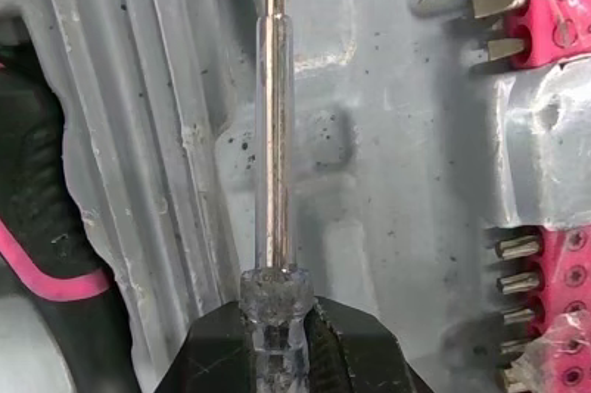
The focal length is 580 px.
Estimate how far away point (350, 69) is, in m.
0.11
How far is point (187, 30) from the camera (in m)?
0.10
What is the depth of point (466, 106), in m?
0.11
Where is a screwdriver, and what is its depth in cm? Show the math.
Pixel: (274, 289)
Endpoints: (243, 274), (306, 274)
Apparent span = 306 - 243 = 63 px
Actual span ≈ 1.0 cm
Depth = focal length * actual span / apparent span = 580 * 1.0 / 63 = 9.2 cm
